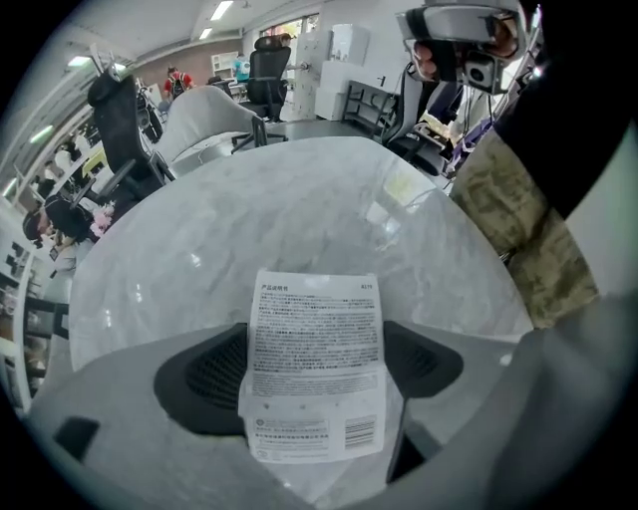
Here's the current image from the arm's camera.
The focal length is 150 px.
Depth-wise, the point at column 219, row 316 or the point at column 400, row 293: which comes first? The point at column 219, row 316.
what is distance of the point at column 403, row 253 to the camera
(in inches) 6.0 inches.
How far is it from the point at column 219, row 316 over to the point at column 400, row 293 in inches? 6.3 inches.
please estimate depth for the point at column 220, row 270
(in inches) 4.7 inches.
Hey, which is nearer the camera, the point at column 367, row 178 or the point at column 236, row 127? The point at column 367, row 178.
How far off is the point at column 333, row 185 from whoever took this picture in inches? 7.4 inches.
